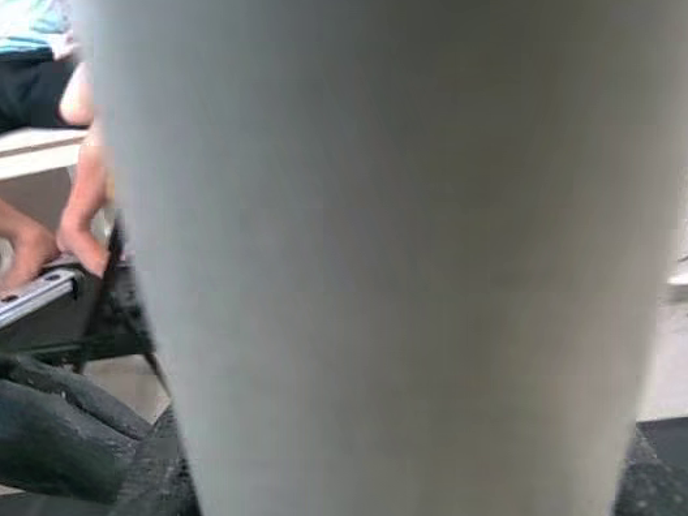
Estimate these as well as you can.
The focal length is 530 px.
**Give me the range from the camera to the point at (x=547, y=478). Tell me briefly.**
Around 5.6 cm.

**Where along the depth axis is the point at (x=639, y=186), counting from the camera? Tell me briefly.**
Its depth is about 4.5 cm.

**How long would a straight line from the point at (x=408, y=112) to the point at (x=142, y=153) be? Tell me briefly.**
That's roughly 2.3 cm.

